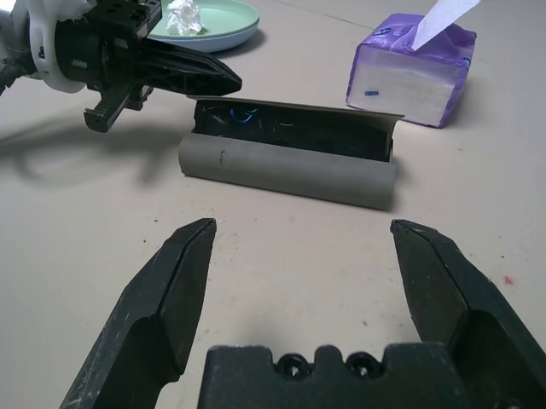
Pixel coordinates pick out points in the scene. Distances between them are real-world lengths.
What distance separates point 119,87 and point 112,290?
0.446 feet

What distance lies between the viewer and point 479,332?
76 mm

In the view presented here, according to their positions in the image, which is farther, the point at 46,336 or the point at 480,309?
the point at 46,336

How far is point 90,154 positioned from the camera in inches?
10.47

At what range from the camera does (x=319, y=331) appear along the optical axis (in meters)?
0.162

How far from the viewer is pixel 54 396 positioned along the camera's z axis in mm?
136

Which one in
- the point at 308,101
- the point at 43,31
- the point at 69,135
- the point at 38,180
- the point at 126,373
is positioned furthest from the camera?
the point at 308,101

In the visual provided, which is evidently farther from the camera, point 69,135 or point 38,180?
point 69,135

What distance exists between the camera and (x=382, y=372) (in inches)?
2.32

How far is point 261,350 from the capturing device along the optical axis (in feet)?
0.202

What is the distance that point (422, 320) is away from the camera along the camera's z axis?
96 millimetres

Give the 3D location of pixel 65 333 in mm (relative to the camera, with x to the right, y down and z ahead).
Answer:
(-98, 63, 156)

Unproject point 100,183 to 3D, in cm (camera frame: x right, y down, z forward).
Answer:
(-12.4, -1.3, 24.0)

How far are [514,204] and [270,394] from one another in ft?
0.821

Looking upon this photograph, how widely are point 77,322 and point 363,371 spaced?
5.99 inches

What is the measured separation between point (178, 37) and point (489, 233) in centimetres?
39.2

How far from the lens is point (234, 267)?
189 millimetres

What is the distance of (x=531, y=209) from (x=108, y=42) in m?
0.308

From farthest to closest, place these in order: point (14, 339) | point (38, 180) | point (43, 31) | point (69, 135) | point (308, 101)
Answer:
point (308, 101) > point (69, 135) > point (38, 180) > point (43, 31) > point (14, 339)

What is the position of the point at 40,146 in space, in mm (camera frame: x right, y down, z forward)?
(-192, -46, 273)

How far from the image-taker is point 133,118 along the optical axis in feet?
1.023

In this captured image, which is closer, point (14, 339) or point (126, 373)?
point (126, 373)

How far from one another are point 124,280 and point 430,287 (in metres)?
0.152
